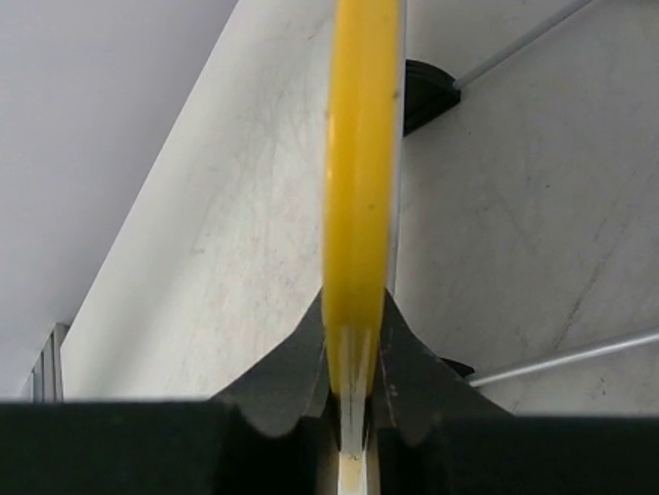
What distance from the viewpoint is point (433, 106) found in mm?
295

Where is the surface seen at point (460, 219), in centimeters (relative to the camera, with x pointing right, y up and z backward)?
(5.8, 1.2, -25.8)

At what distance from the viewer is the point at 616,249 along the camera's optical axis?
7.62 inches

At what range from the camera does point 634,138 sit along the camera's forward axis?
20.2 centimetres

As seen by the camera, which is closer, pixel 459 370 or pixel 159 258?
pixel 459 370

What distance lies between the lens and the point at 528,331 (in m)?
0.210

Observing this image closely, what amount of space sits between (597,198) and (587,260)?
0.024m

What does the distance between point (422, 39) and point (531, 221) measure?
6.16 inches

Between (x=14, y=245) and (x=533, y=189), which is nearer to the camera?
(x=533, y=189)

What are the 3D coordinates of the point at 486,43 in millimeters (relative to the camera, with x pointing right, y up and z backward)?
(78, 102, -287)

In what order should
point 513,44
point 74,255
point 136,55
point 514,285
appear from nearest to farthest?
point 514,285
point 513,44
point 136,55
point 74,255

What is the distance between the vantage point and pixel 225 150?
0.533 m

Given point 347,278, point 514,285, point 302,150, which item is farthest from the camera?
point 302,150

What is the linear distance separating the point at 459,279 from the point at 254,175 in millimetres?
252

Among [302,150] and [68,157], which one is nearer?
[302,150]

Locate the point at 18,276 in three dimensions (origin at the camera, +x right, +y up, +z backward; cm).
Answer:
(-39.0, -3.7, -75.5)

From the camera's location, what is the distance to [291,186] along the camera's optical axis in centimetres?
40.2

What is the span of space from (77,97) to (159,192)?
0.166 m

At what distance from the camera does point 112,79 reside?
70.9 centimetres

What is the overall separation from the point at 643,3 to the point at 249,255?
284 millimetres

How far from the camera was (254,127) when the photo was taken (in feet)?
1.634

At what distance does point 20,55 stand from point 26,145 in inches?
4.04

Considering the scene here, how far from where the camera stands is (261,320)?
1.212ft
